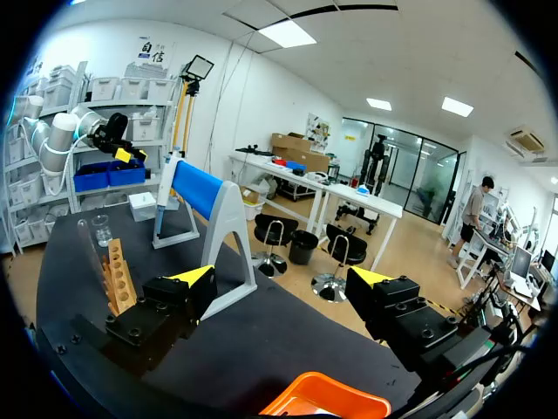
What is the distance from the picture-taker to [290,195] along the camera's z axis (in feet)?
11.340

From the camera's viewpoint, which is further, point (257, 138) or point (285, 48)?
point (257, 138)

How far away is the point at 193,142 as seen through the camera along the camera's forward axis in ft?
7.515

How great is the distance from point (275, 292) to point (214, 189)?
0.955 ft

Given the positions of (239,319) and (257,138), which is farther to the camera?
(257,138)

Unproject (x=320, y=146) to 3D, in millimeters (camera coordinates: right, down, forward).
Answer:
(1052, -1606, 4902)

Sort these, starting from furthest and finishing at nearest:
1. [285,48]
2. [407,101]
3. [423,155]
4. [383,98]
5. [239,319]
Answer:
[423,155]
[383,98]
[407,101]
[285,48]
[239,319]

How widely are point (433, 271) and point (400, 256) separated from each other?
2.017ft

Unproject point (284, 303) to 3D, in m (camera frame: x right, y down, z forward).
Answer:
(0.004, 0.232, 0.385)

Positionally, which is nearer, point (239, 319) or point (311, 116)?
point (239, 319)

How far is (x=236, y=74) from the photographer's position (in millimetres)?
2331

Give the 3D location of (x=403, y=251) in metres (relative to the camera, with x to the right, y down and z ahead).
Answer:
(1.843, 0.735, 2.309)

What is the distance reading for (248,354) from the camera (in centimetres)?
24.4

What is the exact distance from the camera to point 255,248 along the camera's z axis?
6.046 ft

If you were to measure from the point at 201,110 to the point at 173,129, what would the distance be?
85.0 cm

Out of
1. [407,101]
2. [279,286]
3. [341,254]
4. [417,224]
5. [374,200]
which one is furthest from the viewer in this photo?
[417,224]

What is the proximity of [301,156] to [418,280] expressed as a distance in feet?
8.893

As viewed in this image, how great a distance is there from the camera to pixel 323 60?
7.800 ft

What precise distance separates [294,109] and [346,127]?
2.706 metres

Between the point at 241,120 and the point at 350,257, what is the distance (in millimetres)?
2634

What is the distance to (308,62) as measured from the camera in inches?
101.07

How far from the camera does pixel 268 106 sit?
3.091 meters

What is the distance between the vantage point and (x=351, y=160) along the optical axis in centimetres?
562.1
